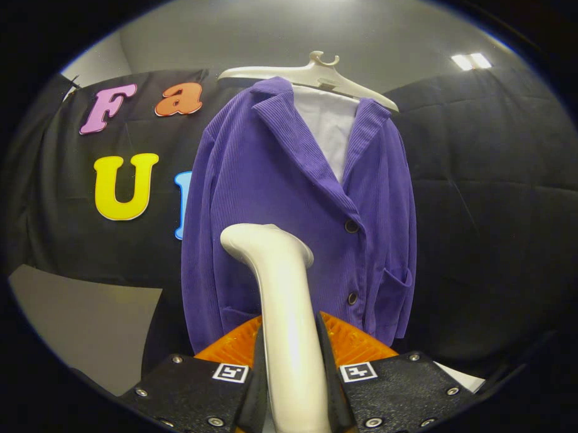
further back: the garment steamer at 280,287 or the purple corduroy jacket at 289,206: The purple corduroy jacket
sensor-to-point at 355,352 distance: 7.7 cm
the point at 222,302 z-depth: 23.9 cm
